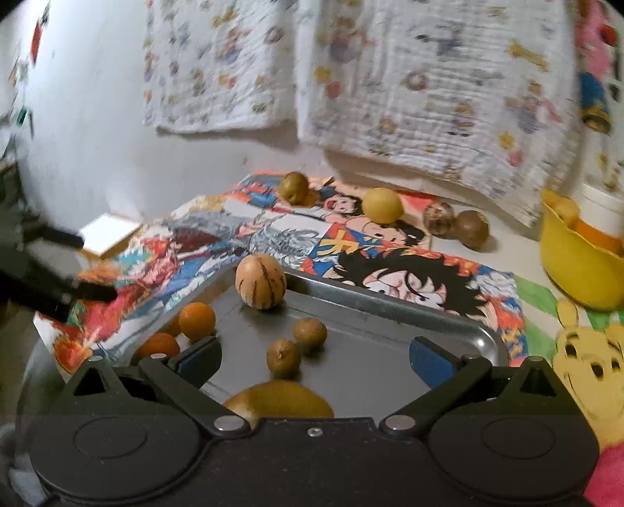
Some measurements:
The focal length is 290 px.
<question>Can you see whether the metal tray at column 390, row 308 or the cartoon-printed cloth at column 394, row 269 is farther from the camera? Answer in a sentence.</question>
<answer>Of the pair the metal tray at column 390, row 308 and the cartoon-printed cloth at column 394, row 269, the one farther out is the cartoon-printed cloth.</answer>
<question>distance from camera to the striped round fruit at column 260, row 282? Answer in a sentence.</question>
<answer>The striped round fruit at column 260, row 282 is at a depth of 26.2 cm.</answer>
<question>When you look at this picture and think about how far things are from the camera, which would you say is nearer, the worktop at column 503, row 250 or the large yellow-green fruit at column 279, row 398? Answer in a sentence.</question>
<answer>Measured from the camera, the closer of the worktop at column 503, row 250 and the large yellow-green fruit at column 279, row 398 is the large yellow-green fruit.</answer>
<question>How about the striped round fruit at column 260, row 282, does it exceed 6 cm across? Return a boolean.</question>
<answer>false</answer>
